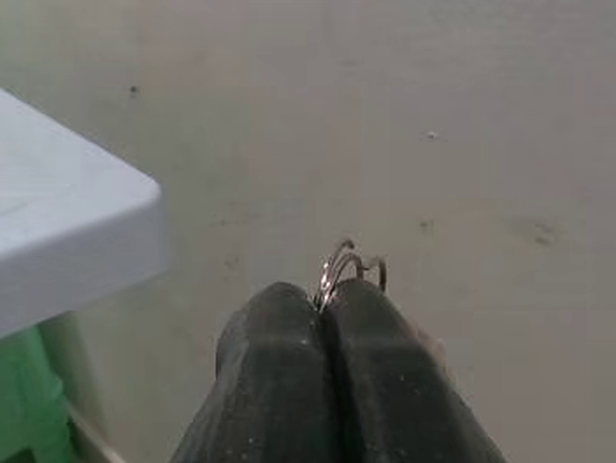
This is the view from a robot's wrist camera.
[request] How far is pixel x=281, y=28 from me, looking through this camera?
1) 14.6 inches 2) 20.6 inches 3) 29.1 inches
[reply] 2)
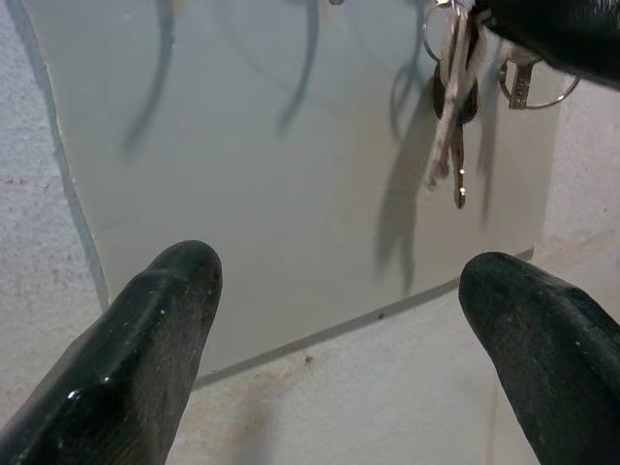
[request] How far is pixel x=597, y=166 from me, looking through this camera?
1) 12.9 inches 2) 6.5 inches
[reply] 1)
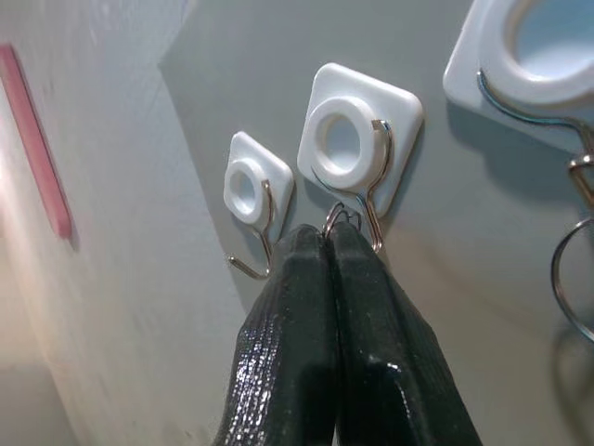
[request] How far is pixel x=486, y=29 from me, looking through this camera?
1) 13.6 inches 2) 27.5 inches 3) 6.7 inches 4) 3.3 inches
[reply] 4)
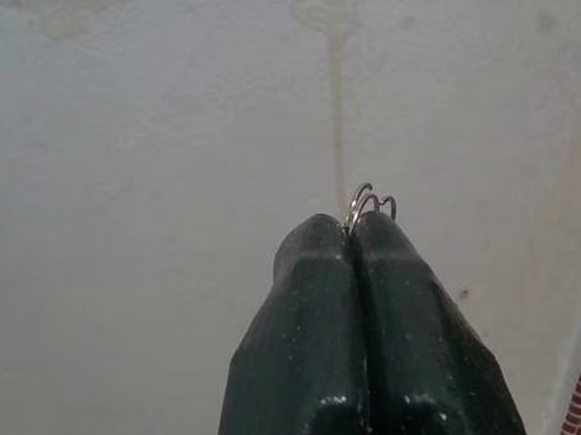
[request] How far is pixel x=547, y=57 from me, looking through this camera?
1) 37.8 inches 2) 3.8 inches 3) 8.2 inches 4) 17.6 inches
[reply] 4)
